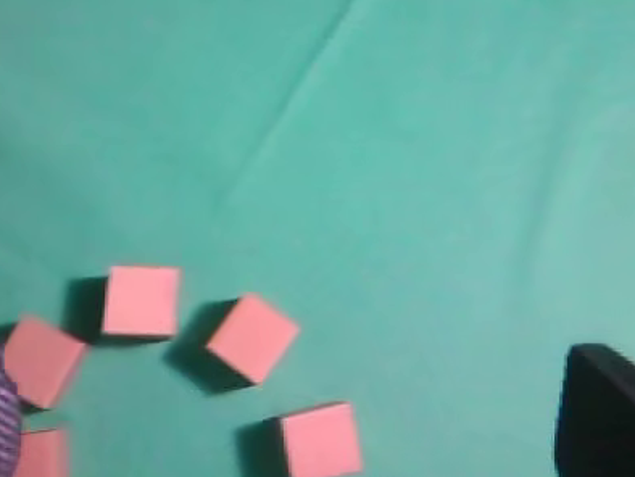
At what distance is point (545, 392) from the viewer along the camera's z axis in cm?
40.4

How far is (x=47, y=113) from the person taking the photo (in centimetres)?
38.5

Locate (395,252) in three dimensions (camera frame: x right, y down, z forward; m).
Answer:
(0.039, 0.007, 0.401)

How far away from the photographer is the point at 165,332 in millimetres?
348

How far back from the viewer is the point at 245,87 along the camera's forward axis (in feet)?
1.329

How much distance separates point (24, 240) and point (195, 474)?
134 mm

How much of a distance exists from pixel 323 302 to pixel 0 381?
0.282 metres

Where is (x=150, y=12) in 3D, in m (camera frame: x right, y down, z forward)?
(-0.088, -0.119, 0.405)

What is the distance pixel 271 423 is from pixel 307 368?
0.097 ft

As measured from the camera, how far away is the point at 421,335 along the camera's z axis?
1.298ft

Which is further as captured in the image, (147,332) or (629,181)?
(629,181)

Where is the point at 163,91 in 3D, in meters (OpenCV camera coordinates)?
(-0.079, -0.075, 0.397)

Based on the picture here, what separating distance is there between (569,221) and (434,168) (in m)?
0.077

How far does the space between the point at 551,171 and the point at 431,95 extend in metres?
0.076

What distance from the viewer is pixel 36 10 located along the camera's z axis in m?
0.395

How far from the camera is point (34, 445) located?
0.333 meters

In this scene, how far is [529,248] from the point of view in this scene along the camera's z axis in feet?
1.369

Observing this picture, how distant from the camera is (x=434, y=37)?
430 millimetres

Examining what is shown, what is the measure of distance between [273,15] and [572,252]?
20.2 cm
